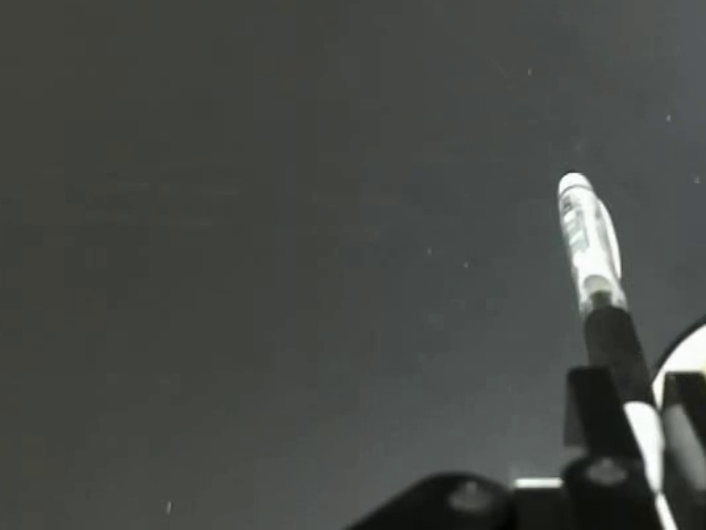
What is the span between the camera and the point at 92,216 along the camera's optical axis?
51.4cm

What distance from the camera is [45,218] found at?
528 mm

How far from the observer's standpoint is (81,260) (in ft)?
1.684

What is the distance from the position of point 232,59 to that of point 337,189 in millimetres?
91

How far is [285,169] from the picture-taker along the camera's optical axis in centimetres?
46.9

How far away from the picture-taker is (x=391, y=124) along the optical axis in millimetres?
447

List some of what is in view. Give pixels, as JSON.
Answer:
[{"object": "pen", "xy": [590, 240]}]

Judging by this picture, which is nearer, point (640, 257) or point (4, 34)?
point (640, 257)

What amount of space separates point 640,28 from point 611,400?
0.293 meters

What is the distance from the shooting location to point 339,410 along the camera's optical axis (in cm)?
43.5

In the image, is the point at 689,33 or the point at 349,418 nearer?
the point at 689,33

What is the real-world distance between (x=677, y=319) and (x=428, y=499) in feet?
0.936

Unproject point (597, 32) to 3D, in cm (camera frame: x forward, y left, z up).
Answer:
(41.1, -10.5, 9.9)

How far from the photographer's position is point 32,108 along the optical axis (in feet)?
1.784

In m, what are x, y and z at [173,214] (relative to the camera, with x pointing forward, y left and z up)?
(0.493, 0.087, 0.024)

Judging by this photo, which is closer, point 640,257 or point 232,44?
point 640,257

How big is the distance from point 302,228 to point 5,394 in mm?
186

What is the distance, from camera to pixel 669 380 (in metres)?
0.158
